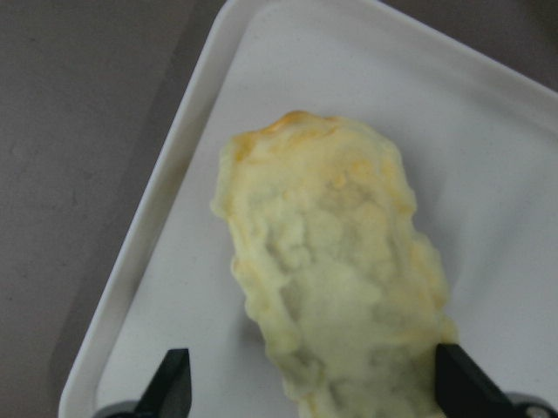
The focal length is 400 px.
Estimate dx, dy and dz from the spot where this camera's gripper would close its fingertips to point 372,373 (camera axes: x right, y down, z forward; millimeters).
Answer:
(18, -5, -28)

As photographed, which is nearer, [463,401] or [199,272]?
[463,401]

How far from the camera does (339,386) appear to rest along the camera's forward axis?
13.1 cm

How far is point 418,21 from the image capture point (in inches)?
6.63

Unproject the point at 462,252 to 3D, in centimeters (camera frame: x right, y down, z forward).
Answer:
(7.9, 2.0, 17.9)

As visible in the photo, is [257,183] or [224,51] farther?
[224,51]

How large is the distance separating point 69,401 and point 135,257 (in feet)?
0.207

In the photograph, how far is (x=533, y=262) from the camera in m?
0.183

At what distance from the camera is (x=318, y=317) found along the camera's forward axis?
0.130m

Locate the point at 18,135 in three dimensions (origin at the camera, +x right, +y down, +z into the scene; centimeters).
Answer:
(-10.4, -2.8, 15.7)

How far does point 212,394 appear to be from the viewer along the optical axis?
0.571 feet

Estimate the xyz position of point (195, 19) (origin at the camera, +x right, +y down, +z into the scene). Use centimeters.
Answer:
(-3.5, -7.4, 15.9)

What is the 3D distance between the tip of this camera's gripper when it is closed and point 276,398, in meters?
0.033

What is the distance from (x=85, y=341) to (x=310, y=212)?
0.104m

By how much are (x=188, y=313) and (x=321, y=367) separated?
6.5cm

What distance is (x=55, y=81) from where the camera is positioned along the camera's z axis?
156 mm

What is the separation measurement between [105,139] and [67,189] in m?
0.025

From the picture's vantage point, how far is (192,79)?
152 millimetres

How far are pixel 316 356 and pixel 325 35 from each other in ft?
0.402

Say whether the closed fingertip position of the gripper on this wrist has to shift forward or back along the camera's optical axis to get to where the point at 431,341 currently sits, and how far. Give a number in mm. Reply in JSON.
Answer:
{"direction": "back", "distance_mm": 26}

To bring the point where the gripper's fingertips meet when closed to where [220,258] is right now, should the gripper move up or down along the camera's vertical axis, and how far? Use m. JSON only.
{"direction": "up", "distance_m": 0.038}

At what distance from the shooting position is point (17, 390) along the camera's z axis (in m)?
0.167

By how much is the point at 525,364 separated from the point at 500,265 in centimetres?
5.1

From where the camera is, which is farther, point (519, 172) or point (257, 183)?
point (519, 172)

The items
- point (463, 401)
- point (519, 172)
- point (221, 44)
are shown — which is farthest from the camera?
point (519, 172)

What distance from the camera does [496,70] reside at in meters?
0.167

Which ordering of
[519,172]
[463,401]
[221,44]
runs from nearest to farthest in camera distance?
[463,401], [221,44], [519,172]
